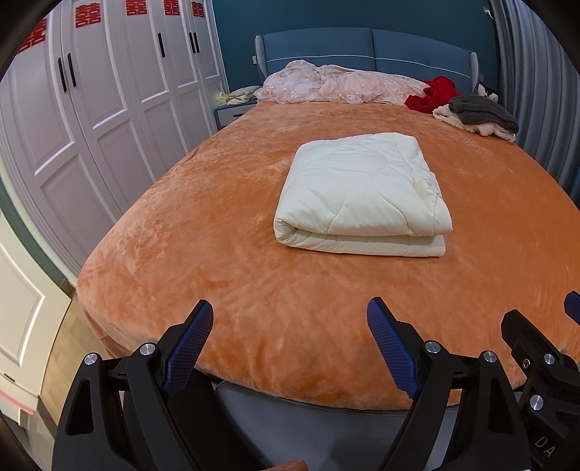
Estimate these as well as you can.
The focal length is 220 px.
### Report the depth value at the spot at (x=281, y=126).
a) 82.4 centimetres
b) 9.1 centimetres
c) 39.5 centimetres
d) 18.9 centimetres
a

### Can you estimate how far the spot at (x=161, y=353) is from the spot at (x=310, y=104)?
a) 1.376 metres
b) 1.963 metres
a

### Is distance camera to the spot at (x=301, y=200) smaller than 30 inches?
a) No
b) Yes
b

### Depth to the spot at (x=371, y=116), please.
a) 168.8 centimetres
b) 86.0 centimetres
b

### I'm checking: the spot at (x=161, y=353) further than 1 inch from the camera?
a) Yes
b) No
a

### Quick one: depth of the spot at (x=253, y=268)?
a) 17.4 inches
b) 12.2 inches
b

